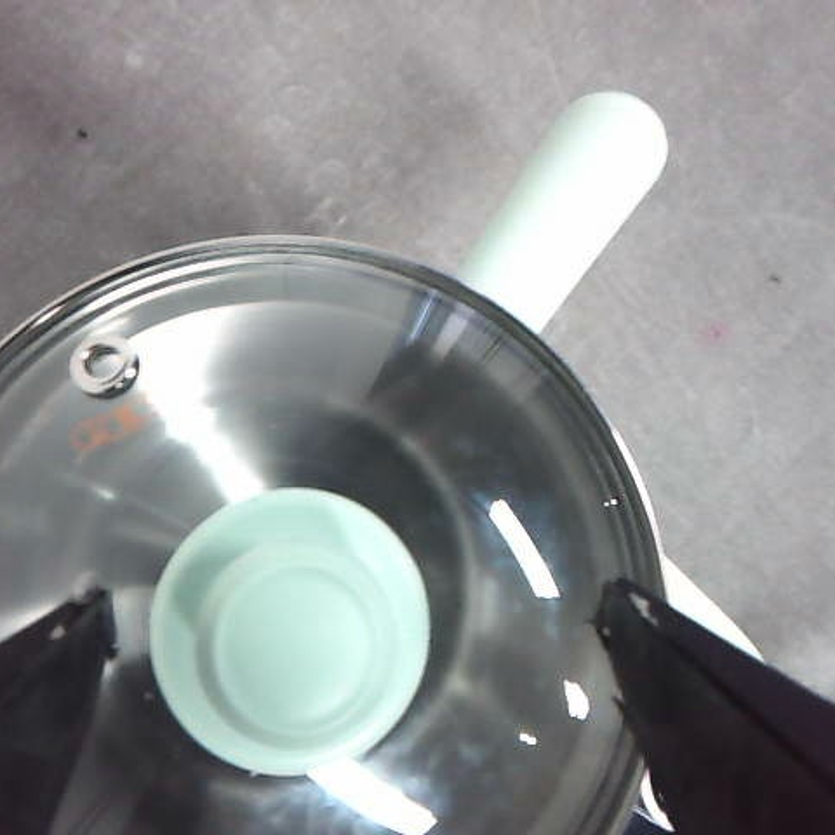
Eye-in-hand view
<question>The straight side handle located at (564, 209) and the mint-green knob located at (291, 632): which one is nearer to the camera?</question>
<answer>mint-green knob</answer>
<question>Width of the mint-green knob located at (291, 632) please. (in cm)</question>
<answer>5.0</answer>
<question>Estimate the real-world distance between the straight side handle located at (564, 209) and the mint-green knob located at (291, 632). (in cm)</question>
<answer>13.6</answer>
